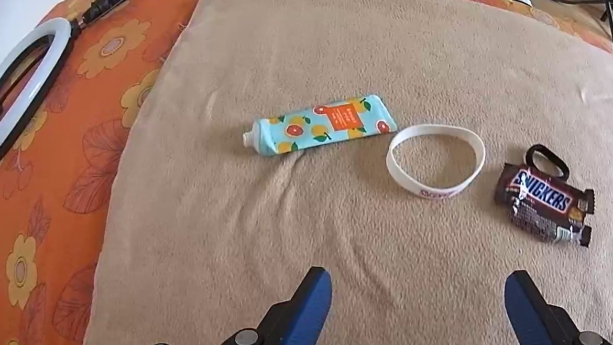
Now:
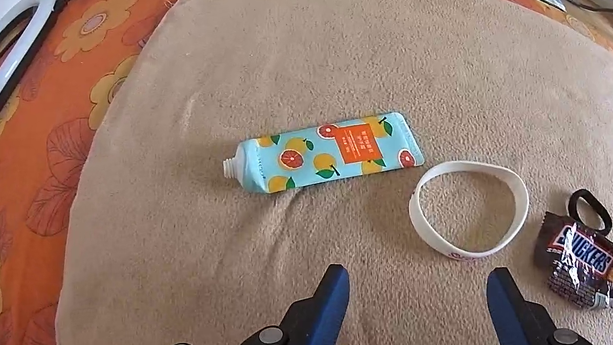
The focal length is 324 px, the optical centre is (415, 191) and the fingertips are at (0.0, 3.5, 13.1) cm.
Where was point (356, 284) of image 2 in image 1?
[347, 217]
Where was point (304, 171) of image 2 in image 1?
[304, 137]
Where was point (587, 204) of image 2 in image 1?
[544, 157]
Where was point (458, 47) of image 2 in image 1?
[424, 42]
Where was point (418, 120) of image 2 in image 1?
[391, 99]
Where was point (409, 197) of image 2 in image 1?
[386, 153]
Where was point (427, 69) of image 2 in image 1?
[398, 62]
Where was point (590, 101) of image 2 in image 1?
[548, 78]
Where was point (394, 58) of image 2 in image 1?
[371, 55]
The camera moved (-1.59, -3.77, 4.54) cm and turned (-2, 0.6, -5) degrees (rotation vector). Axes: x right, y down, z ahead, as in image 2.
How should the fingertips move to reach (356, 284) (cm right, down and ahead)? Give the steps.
Same point in image 1: (347, 217)
Lens distortion: small
Corrected for the turn = (347, 217) rotated by (2, -0.6, 5) degrees = (342, 200)
Shift in y = 200 - 284 = -84 px
Pixels from centre = 200 - 191 = 9 px
Depth = (focal length × move down - pixels from centre × move ahead) / shift = (324 × (-3.77) - 9 × 4.54) / (-84) = (-1221.48 - 40.86) / (-84) = -1262.34 / (-84) = 15.0 cm
Right of the camera ≈ -2.8 cm
Down from the camera ≈ 4.5 cm
Offset = (right, down, depth) - fingertips = (-2.8, 4.5, 15.0) - (0.0, 3.5, 13.1) = (-2.8, 1.0, 1.9) cm
If I closed now, would that point be between the fingertips? no
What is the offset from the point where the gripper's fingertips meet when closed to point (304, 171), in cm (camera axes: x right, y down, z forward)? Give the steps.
Same point in image 1: (304, 137)
Lens distortion: small
Corrected for the turn = (304, 137) rotated by (2, -0.6, 5) degrees = (305, 115)
Shift in y = 115 - 171 = -56 px
Pixels from centre = 115 - 191 = -76 px
Depth = (focal length × move down - pixels from centre × move ahead) / shift = (324 × (-3.77) - (-76) × 4.54) / (-56) = (-1221.48 - (-345.04)) / (-56) = -876.44 / (-56) = 15.7 cm
Right of the camera ≈ -5.6 cm
Down from the camera ≈ -1.0 cm
Offset = (right, down, depth) - fingertips = (-5.6, -1.0, 15.7) - (0.0, 3.5, 13.1) = (-5.6, -4.5, 2.6) cm
If I closed now, would that point be between the fingertips? no
